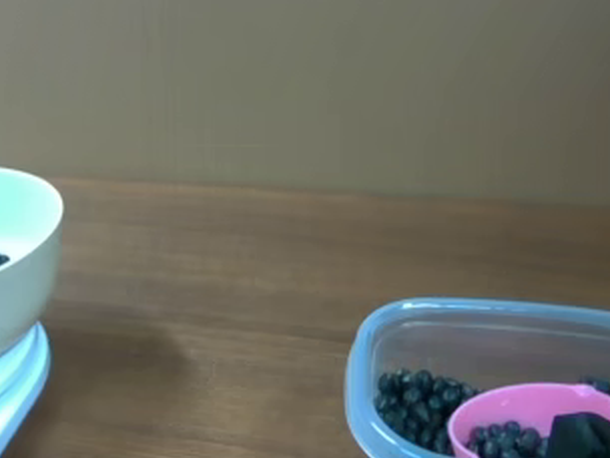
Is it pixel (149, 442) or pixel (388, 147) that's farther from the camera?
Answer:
pixel (388, 147)
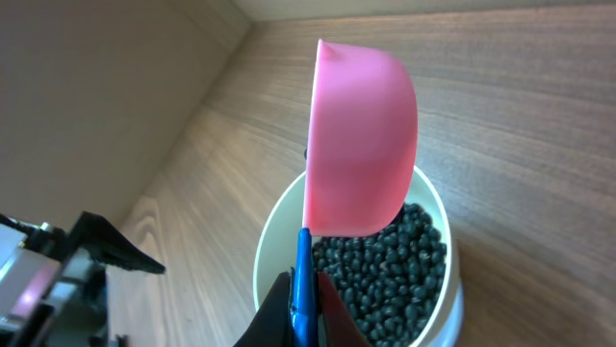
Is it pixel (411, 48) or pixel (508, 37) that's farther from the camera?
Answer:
pixel (411, 48)
